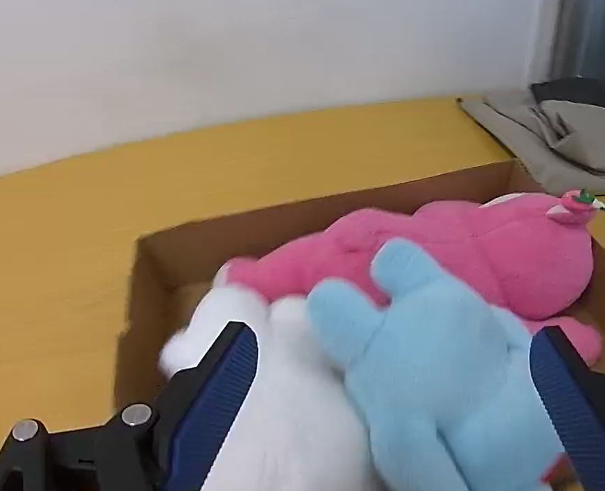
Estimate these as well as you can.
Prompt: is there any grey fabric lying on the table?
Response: Yes, there is.

Prompt: Looking at this photo, what's the depth of the spot at pixel x=348, y=193 in centimeters?
Response: 42.6

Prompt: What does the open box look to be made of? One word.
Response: Cardboard

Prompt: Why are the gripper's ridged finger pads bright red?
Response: They aren't red, the ridged pads are dark blue.

